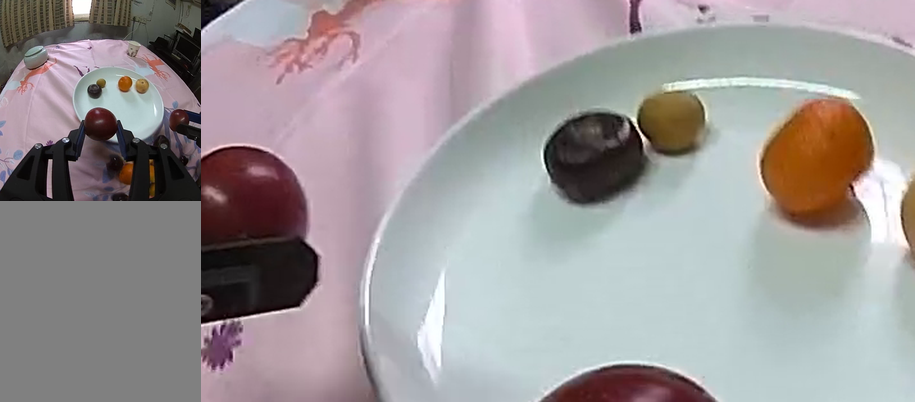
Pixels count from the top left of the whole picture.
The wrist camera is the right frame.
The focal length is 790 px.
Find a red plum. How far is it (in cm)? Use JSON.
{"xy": [241, 193], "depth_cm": 18.4}
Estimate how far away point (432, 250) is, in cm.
31.0
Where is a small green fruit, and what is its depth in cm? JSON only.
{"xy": [674, 123], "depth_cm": 33.2}
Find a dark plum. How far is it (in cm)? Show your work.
Location: (596, 158)
Opposite edges: (551, 181), (639, 127)
Size in pixels = √((639 − 551)² + (181 − 127)²) = 103 px
Real size ≈ 4.3 cm
Depth = focal length × real size / size in pixels = 790 × 4.3 / 103 = 33.0 cm
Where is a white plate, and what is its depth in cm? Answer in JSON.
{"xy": [516, 321], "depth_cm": 29.2}
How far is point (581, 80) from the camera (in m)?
0.357
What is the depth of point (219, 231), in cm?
18.2
